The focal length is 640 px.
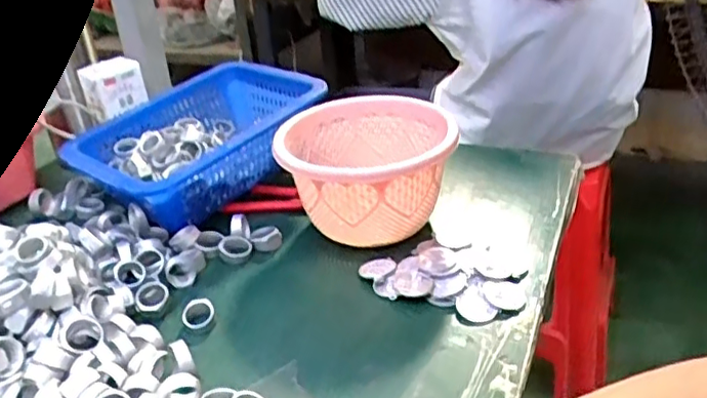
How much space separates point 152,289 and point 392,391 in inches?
8.00

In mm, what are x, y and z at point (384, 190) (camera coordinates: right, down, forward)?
(23, -6, 473)

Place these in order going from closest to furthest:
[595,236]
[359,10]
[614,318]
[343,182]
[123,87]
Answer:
[343,182], [123,87], [359,10], [595,236], [614,318]

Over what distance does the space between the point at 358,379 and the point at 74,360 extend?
18.2 centimetres

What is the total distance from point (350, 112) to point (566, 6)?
1.487 feet

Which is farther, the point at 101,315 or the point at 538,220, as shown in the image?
the point at 538,220

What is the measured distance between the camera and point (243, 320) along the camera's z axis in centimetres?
46.3

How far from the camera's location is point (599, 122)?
3.515 ft

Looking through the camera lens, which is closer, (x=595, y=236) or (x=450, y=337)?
(x=450, y=337)

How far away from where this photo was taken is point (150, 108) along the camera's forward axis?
24.78 inches

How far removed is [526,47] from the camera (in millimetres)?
914

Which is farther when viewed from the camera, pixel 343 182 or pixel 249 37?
pixel 249 37

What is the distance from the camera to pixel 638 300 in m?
1.613

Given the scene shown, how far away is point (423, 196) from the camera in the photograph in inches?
19.44

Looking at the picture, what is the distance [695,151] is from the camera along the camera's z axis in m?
2.089

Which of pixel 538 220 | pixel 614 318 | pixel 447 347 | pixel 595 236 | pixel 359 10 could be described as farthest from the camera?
pixel 614 318

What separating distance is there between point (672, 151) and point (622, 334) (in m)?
0.814

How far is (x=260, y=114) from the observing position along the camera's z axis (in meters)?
0.664

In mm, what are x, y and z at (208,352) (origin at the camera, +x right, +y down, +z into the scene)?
(-99, 105, 435)

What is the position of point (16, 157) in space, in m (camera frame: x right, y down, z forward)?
(-0.325, -0.040, 0.615)

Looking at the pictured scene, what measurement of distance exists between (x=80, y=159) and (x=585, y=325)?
113.4 centimetres

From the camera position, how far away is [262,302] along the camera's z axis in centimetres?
47.9

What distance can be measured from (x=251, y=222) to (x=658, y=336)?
4.900 ft
